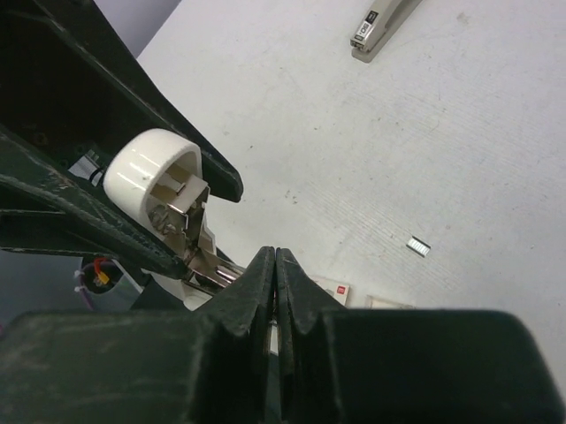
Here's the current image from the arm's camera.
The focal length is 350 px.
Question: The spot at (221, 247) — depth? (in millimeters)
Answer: I'd say 483 millimeters.

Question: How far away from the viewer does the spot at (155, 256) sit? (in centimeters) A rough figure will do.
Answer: About 10 centimeters.

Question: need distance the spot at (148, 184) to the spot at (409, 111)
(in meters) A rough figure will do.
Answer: Just about 0.42 meters.

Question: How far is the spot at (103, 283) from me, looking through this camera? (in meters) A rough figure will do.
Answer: 0.53 meters, roughly.

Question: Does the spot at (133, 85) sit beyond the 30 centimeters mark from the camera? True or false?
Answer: false

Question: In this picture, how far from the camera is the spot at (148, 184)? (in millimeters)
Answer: Approximately 93 millimeters.

